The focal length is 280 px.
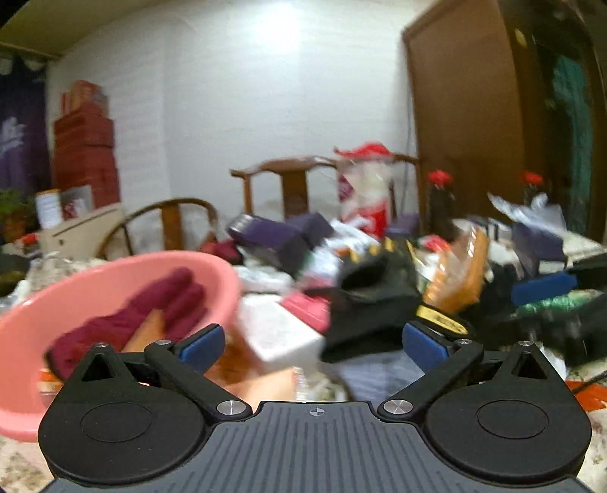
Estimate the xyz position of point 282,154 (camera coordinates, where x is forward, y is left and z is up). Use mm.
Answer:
(1399, 173, 524)

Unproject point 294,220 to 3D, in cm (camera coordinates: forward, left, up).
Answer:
(56.8, 4.2, 7.3)

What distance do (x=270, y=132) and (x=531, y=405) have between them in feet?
4.912

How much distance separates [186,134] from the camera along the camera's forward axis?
1.325m

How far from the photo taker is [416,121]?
143.9 centimetres

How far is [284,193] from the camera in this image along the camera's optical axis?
1.122m

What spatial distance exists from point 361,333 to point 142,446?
0.201 meters

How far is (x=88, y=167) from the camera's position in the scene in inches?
40.52

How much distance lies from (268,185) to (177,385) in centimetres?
144.9

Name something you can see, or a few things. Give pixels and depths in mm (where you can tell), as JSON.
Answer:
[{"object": "maroon glove", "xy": [129, 322], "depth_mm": 290}, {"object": "black glove", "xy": [372, 300], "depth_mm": 254}, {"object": "pink basin", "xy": [34, 315]}]

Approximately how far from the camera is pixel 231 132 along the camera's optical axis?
133.8cm

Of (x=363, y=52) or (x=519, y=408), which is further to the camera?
(x=363, y=52)

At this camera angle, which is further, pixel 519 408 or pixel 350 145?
pixel 350 145

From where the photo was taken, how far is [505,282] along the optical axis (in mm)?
302

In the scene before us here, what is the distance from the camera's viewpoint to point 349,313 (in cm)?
26.2

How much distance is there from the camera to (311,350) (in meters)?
0.269

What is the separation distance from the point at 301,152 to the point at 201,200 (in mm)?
568

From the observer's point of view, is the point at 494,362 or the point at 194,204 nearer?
the point at 494,362
